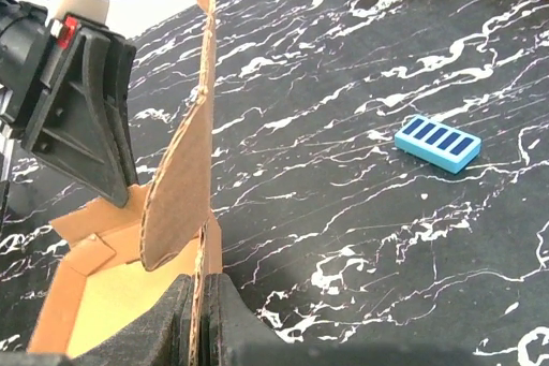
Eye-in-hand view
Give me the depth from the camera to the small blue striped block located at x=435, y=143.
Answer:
32.8 cm
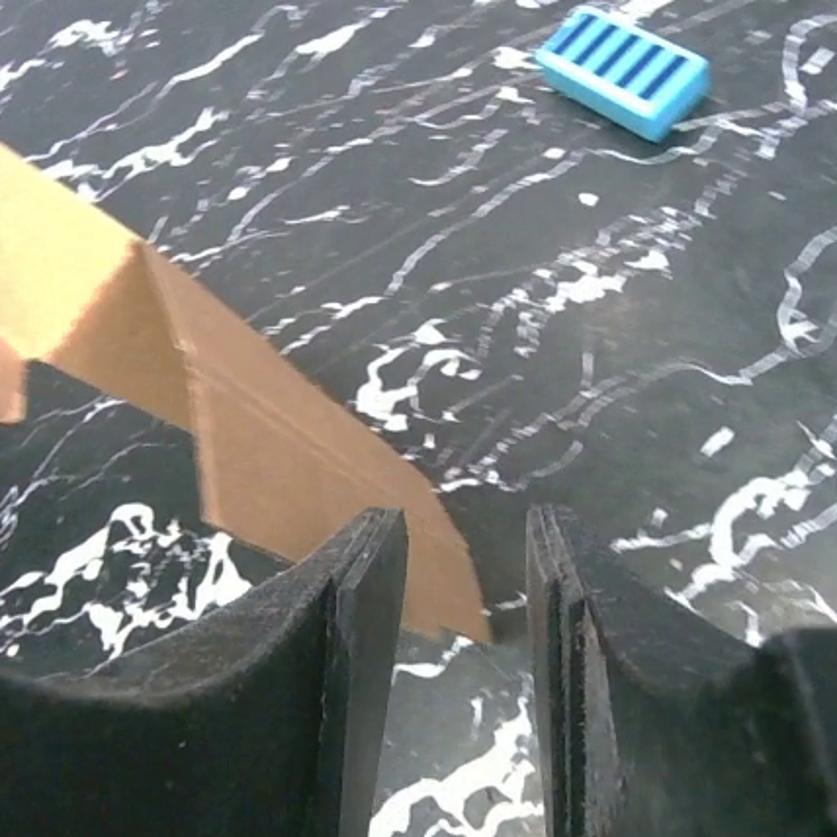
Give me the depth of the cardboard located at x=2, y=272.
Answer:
15.3 cm
